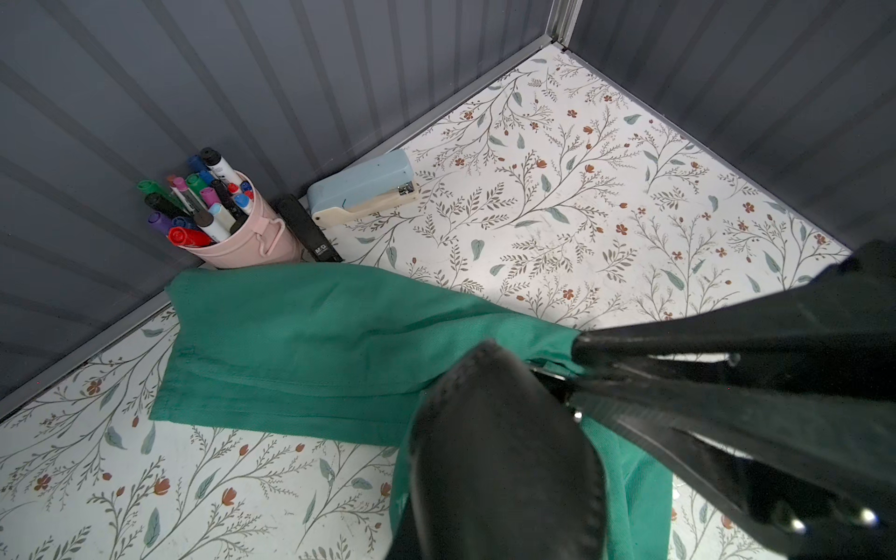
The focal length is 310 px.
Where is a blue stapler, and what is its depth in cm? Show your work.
Pixel: (374, 185)
Opposite edges: (309, 207), (413, 172)
Apparent size = √((413 - 309)² + (207 - 172)²) = 110 px
Real size ≈ 14.3 cm
Depth = focal length × real size / apparent size = 310 × 14.3 / 110 = 40.3 cm
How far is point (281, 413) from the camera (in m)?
0.355
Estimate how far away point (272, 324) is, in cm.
37.3
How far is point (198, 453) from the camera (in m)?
0.344
